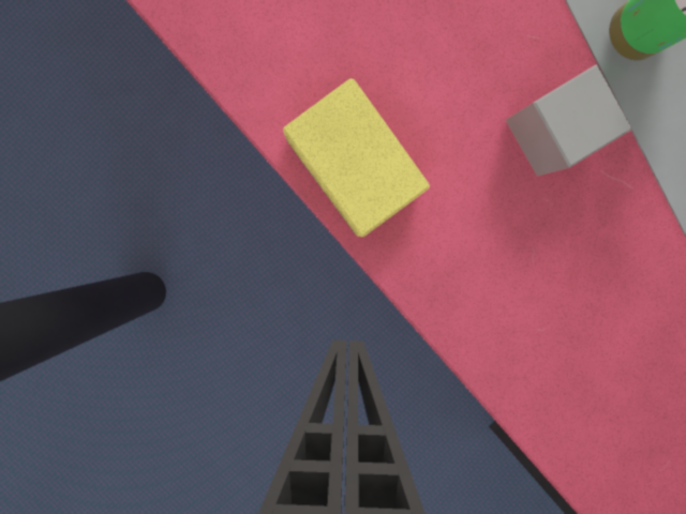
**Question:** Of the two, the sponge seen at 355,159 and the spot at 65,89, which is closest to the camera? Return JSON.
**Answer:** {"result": "sponge seen at 355,159"}

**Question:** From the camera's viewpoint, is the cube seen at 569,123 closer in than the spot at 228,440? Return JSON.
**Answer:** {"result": true}

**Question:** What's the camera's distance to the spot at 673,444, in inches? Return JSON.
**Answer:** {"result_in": 16.2}

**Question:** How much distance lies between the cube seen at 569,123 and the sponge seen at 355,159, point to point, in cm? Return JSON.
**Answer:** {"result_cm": 15.5}

